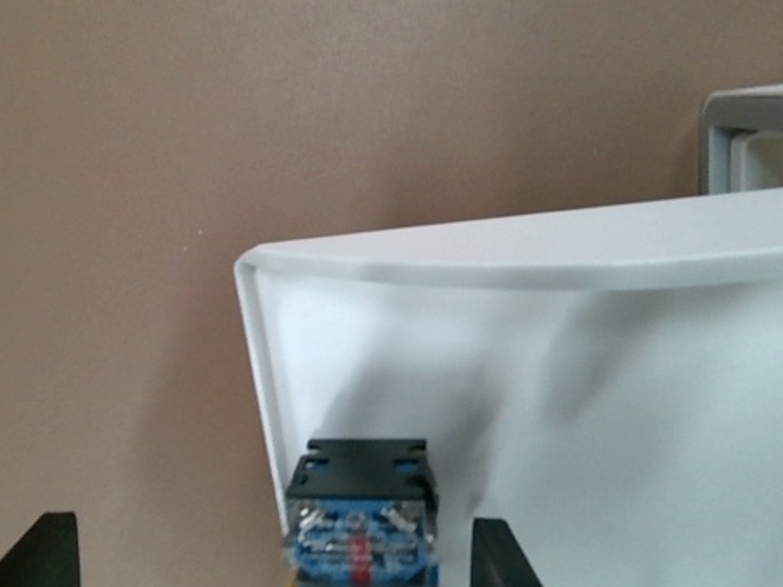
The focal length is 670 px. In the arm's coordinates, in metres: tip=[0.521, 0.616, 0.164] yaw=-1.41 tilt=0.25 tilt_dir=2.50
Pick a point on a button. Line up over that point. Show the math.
Button: pixel (364, 546)
Spot straight below the gripper: (284, 523)
Offset right in the picture ~ 0.021 m
Offset up in the picture ~ -0.001 m
Picture right, in the arm's axes = (cos(yaw), sin(yaw)) = (cos(-1.41), sin(-1.41)) = (0.160, -0.987)
Picture up, in the arm's axes = (-sin(yaw), cos(yaw)) = (0.987, 0.160)
Move = offset right * picture right + offset up * picture up = 0.021 * (0.160, -0.987) + (-0.001) * (0.987, 0.160) = (0.002, -0.021) m
Target = tip + move = (0.521, 0.616) + (0.002, -0.021) = (0.523, 0.595) m
Length of the move = sqrt(0.002**2 + (-0.021)**2) = 0.021 m
Lined up before the move (within 0.02 m)? 0.021 >= 0.02, so no
